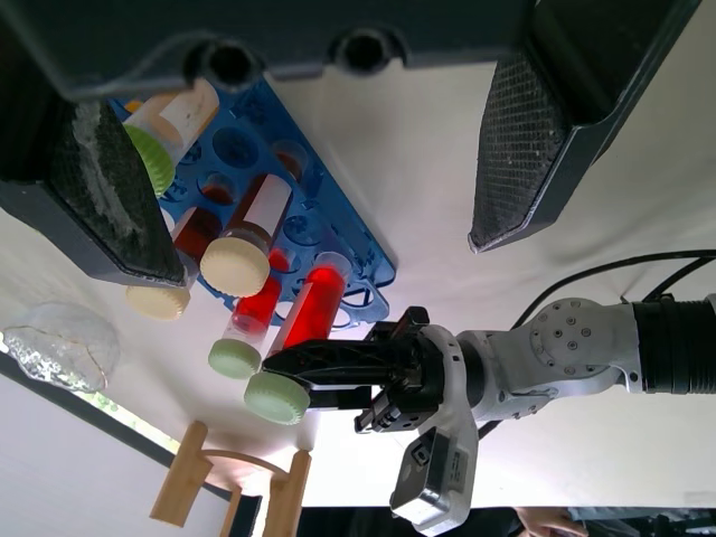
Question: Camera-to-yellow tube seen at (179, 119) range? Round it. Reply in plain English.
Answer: Somewhere near 20cm.

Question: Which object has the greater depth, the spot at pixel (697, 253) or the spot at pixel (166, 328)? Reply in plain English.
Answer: The spot at pixel (166, 328) lies farther out.

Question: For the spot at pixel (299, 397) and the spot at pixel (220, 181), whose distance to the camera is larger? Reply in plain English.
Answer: The spot at pixel (220, 181) lies farther out.

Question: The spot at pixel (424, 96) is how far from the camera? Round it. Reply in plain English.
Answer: Roughly 25cm from the viewpoint.

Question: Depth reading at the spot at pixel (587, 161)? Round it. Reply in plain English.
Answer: Roughly 7cm from the viewpoint.

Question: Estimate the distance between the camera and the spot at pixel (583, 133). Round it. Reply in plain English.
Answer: The spot at pixel (583, 133) sits about 6cm away.

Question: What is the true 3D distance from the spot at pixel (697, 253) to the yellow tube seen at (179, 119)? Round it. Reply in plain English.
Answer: ~33cm

